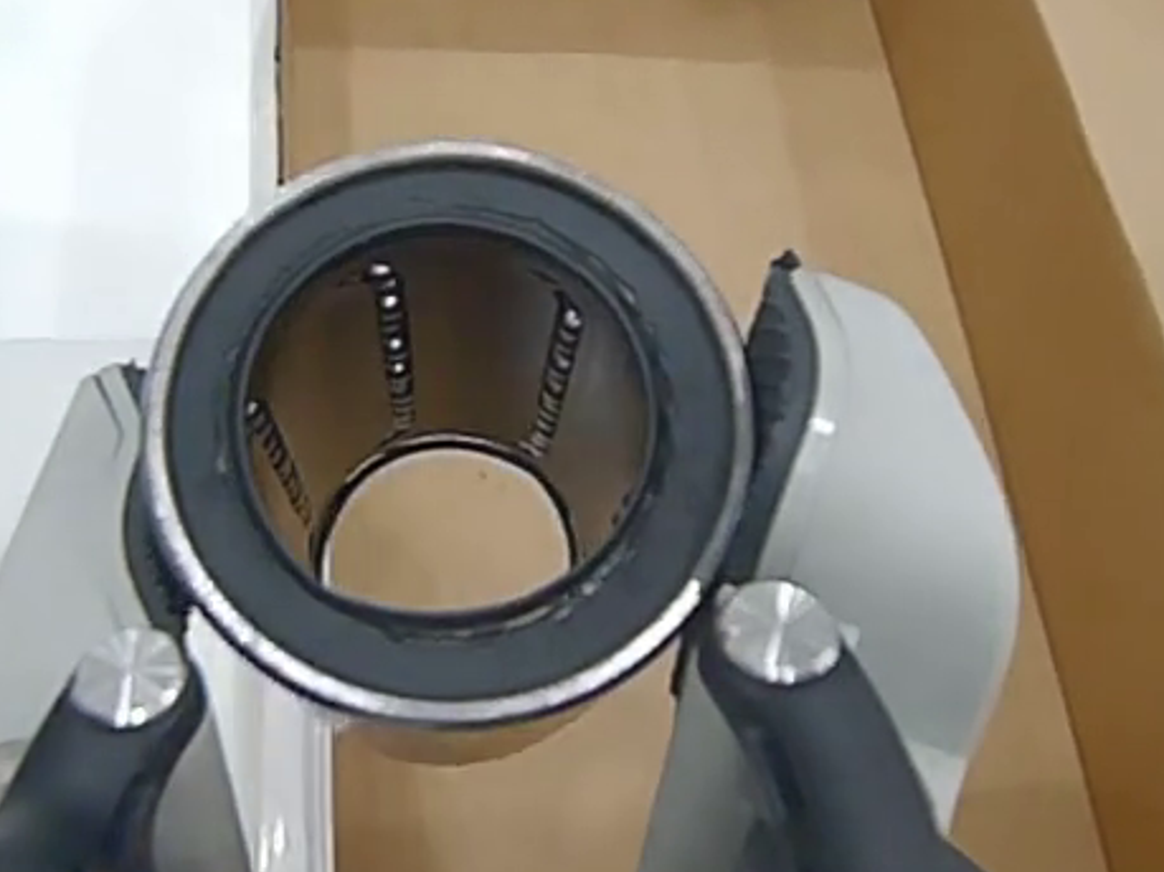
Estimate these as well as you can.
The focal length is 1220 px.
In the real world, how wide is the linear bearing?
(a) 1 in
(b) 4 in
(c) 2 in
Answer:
c
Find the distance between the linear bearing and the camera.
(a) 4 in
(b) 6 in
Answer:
a
